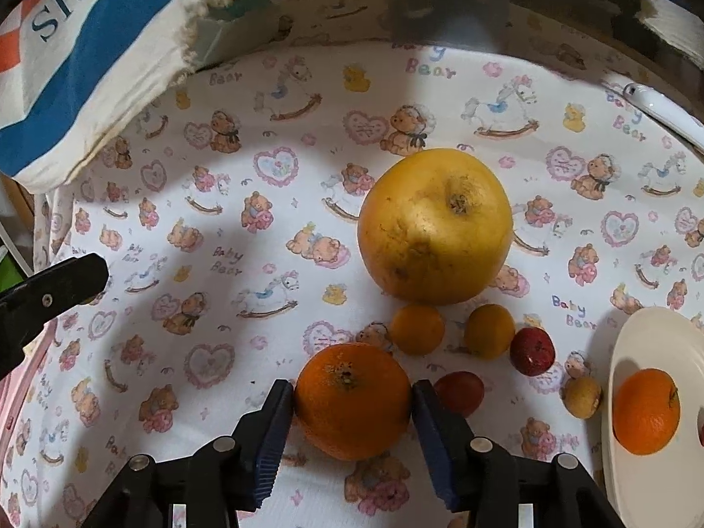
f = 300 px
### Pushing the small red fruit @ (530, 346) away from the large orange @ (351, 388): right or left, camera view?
Right

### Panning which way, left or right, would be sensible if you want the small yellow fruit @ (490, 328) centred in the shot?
Right

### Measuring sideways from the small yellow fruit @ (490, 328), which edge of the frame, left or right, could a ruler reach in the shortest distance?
Right

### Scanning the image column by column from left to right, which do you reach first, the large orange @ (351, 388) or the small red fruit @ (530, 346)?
The large orange

